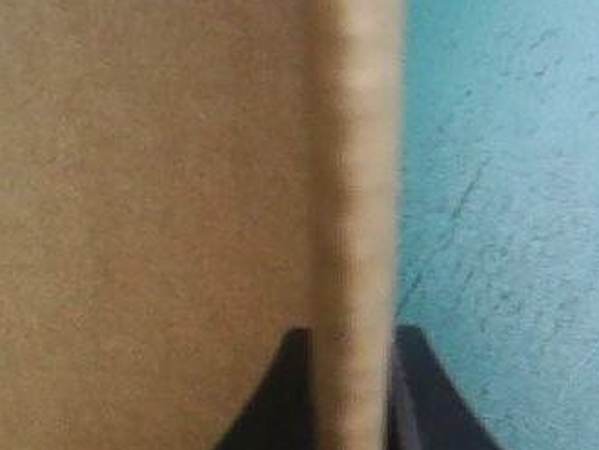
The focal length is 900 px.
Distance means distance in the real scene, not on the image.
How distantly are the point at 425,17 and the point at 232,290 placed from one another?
0.922 feet

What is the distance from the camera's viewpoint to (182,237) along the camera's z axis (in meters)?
0.173

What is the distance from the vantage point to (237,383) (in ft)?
0.600

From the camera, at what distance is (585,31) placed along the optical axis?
0.404m

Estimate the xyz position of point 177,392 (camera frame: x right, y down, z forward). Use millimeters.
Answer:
(-24, 34, 186)

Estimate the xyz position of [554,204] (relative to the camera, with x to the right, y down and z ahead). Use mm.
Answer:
(110, -9, 385)

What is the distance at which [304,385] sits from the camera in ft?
0.334

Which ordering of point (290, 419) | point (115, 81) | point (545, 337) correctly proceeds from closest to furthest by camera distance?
point (290, 419) → point (115, 81) → point (545, 337)

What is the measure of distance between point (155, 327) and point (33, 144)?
0.139 feet

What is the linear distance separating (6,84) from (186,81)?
3.3 centimetres

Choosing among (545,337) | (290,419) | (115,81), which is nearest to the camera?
(290,419)

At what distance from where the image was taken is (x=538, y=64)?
1.325ft

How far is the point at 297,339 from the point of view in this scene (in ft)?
0.376

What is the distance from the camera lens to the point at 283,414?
0.315 ft

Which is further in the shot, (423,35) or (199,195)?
(423,35)

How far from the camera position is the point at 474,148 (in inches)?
15.71

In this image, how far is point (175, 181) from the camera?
170 mm

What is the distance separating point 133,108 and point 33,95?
19mm

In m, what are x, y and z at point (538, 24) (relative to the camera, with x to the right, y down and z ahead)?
(0.111, -0.093, 0.410)

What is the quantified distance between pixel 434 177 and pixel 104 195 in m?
0.247

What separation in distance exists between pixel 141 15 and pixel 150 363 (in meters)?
0.069

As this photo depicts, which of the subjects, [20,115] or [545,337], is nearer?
[20,115]

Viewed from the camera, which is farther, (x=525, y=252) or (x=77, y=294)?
(x=525, y=252)
